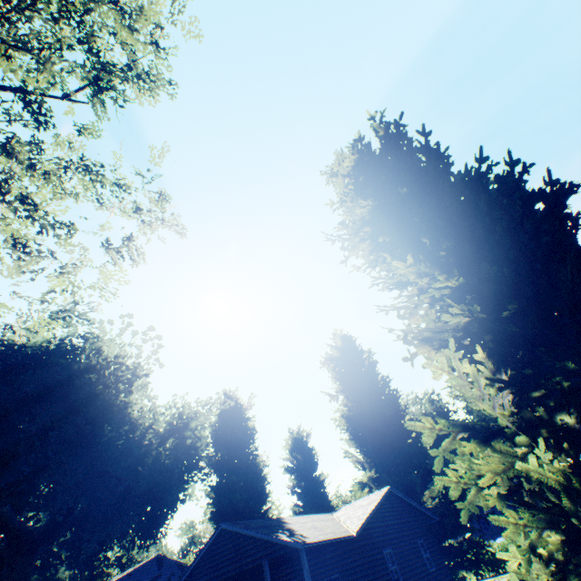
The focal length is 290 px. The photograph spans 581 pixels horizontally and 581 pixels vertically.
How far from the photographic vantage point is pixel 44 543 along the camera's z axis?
23.8 metres

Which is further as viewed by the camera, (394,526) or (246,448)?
(246,448)

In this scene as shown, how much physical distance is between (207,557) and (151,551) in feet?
210

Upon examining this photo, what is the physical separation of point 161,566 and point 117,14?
5139 centimetres

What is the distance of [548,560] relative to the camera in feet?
14.0

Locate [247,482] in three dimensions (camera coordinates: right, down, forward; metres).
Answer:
(-4.09, 18.20, 27.53)

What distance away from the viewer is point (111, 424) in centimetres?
2739

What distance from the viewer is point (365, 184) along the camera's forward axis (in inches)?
414

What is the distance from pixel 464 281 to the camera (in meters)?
6.09

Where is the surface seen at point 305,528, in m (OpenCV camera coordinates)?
(0.83, 13.28, 16.19)

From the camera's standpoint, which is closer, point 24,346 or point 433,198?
point 433,198

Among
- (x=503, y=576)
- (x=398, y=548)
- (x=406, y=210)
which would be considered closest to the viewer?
(x=406, y=210)

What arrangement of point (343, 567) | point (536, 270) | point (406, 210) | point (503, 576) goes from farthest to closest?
1. point (503, 576)
2. point (343, 567)
3. point (406, 210)
4. point (536, 270)

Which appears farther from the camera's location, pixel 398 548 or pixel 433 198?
pixel 398 548

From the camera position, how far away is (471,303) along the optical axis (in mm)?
6449

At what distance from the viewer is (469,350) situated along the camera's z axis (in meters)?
6.52

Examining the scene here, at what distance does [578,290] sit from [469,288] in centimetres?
176

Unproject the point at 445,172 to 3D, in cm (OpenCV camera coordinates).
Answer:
(377, -288, 707)

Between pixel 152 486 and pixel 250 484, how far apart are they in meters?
10.0

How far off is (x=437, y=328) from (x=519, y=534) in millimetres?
3441

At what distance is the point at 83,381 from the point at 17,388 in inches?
257

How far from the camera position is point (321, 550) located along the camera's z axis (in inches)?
693

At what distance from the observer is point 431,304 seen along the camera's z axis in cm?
741
